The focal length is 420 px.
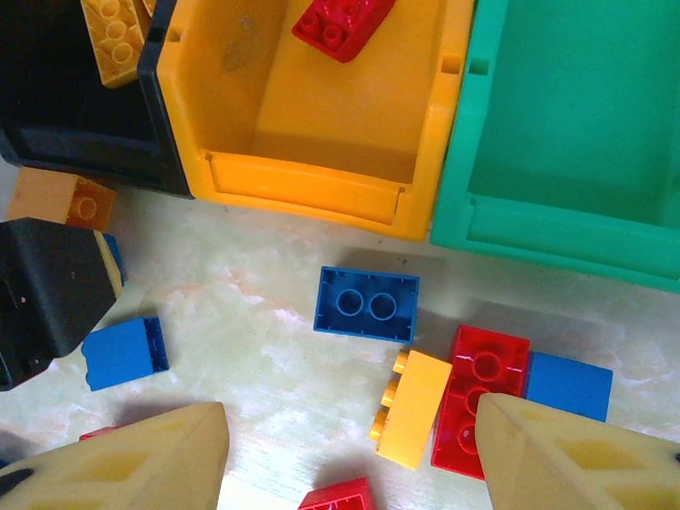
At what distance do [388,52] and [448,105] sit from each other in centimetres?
10.9

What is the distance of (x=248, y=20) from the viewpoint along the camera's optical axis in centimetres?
20.7

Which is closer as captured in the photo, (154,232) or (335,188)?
(335,188)

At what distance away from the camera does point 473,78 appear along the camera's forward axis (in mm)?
146

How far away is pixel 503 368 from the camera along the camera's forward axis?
0.186m

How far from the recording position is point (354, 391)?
8.46 inches

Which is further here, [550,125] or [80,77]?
[80,77]

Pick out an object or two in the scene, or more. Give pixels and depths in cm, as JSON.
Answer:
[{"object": "red brick", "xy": [487, 367], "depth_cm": 18.8}, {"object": "table", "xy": [266, 350], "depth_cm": 22.6}, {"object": "yellow brick", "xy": [411, 409], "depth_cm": 17.9}]

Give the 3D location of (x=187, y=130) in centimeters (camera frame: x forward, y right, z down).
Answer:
(18.4, -7.0, -5.6)

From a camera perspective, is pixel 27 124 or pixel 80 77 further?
pixel 80 77

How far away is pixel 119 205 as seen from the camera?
0.254m

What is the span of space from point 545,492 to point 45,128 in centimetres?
26.5

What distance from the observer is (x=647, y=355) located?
195mm

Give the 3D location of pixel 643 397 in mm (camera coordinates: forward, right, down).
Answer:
(193, 142, 67)

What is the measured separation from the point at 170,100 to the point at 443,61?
0.114m

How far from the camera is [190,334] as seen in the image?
234 mm

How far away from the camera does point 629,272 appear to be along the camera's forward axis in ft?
0.560

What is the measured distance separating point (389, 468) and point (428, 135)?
160 millimetres
